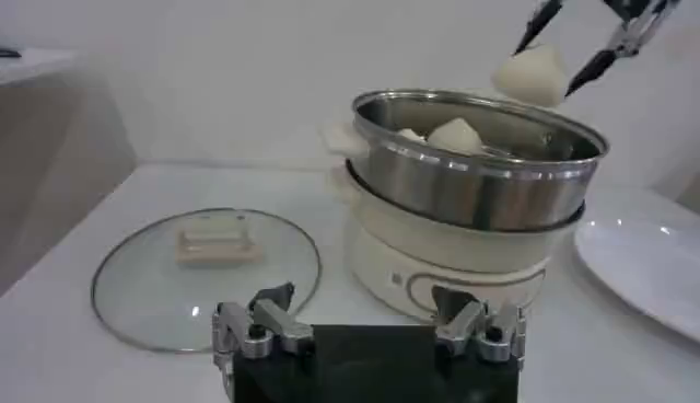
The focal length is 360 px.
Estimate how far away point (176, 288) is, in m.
0.454
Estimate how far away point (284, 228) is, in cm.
58.9
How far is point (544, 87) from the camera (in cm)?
34.3
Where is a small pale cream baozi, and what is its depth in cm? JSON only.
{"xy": [528, 79], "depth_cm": 34.5}
